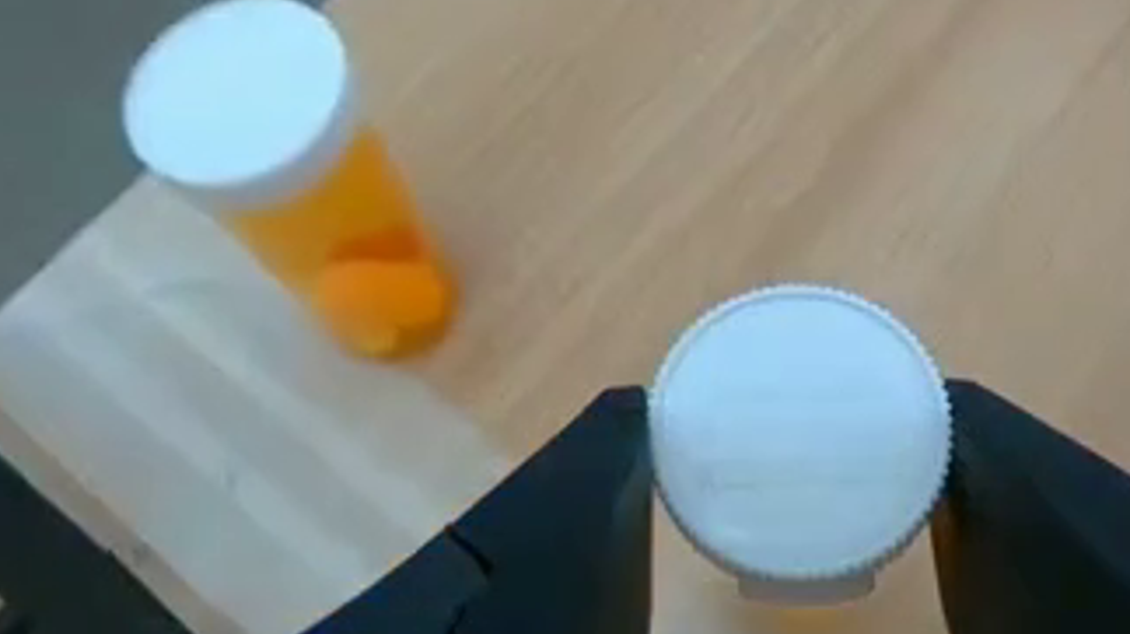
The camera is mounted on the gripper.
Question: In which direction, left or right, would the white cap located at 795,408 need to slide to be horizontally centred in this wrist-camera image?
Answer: left

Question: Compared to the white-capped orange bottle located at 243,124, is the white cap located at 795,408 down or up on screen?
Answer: down

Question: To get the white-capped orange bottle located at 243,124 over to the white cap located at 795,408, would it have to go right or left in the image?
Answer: right

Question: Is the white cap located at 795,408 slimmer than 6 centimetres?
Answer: yep

